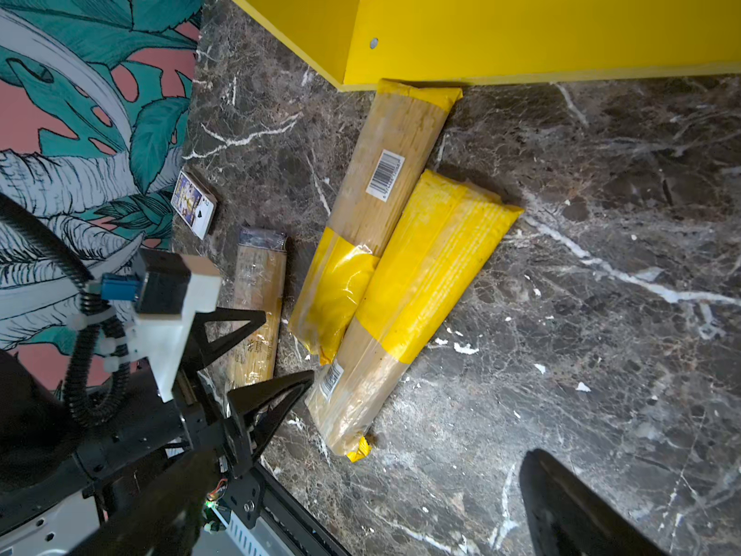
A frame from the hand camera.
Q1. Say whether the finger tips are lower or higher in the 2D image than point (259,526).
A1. higher

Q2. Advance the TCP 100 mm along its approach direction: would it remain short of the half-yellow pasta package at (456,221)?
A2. yes

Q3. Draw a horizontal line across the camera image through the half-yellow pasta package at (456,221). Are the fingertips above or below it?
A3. below

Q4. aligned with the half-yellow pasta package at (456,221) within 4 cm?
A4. no

